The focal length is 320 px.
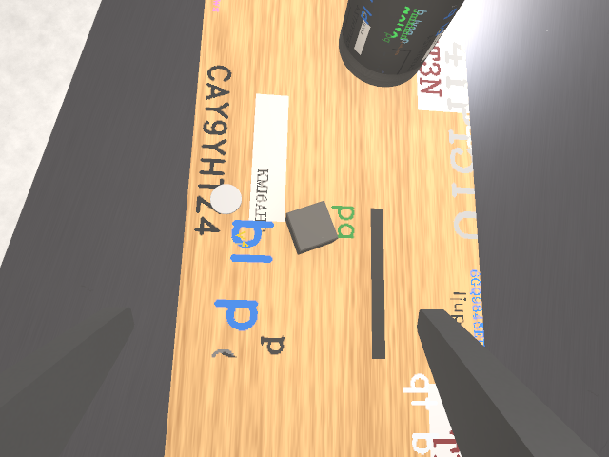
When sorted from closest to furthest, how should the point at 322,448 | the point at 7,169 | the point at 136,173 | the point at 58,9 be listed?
the point at 322,448 < the point at 136,173 < the point at 7,169 < the point at 58,9

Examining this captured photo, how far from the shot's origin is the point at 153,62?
0.237 meters

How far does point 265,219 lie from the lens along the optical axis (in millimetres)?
223

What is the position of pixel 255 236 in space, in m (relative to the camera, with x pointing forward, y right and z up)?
(0.221, -0.034, -0.006)

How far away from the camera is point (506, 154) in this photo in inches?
9.74

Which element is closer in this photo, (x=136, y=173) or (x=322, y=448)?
(x=322, y=448)

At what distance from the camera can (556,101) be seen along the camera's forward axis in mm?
259

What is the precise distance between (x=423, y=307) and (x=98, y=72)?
0.286 metres

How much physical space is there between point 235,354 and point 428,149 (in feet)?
0.657

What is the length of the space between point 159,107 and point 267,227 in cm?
11.8

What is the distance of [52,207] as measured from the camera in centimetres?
21.4

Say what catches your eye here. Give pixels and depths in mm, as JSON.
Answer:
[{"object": "block", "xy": [310, 228], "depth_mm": 199}, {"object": "coin", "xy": [225, 199], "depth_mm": 221}]

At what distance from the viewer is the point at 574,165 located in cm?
25.1

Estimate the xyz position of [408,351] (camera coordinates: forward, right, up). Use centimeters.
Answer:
(21.6, 7.0, -8.3)

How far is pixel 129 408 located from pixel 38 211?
141 millimetres

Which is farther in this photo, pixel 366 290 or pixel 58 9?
pixel 58 9

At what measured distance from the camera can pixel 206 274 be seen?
8.43 inches

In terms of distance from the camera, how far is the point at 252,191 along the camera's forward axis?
0.741 ft
